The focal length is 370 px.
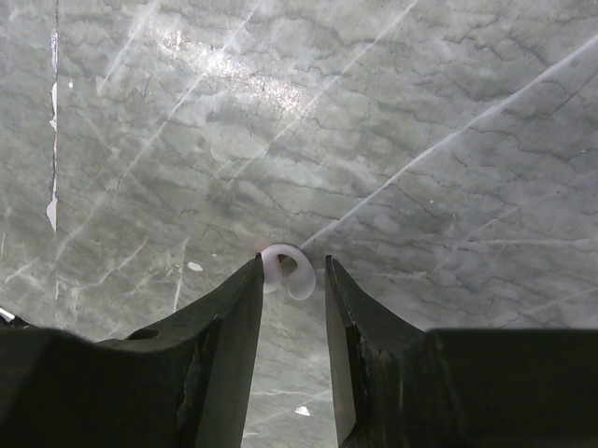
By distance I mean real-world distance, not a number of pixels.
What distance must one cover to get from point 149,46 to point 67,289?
168mm

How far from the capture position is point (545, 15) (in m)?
0.10

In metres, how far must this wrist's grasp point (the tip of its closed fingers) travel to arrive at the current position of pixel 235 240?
0.03

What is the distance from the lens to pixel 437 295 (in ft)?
0.49

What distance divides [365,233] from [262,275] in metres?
0.04

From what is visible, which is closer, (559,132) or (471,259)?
(559,132)

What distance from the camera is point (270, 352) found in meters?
0.20

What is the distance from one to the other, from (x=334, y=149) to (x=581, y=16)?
78 mm

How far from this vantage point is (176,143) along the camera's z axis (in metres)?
0.15

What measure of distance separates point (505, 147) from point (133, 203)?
160 millimetres

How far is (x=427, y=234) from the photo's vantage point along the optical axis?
139mm

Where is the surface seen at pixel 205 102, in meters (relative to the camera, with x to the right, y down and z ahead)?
(-0.039, -0.046, 0.141)

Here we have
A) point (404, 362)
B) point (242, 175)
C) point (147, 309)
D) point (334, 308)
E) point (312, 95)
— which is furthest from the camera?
point (147, 309)

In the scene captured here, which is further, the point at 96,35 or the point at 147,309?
the point at 147,309

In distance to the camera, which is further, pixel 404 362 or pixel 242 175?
pixel 242 175

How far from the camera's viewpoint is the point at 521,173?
11.9 cm

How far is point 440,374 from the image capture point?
0.102ft

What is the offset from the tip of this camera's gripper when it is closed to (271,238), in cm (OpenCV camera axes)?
(-1.0, -1.1, 1.2)

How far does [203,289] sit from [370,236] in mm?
95

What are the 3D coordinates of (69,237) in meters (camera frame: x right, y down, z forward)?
(-0.132, 0.009, 0.203)

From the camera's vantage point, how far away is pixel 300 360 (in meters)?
0.19

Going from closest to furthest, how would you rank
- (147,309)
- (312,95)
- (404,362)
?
(404,362), (312,95), (147,309)

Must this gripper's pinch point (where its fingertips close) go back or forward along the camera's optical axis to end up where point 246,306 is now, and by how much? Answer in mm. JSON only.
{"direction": "back", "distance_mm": 43}

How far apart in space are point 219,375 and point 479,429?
0.06 metres

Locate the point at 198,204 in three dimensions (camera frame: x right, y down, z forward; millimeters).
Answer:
(-48, -8, 165)

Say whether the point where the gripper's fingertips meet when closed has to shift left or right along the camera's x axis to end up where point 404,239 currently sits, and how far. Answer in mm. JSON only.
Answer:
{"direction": "right", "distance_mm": 43}

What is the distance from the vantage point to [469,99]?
0.11 m
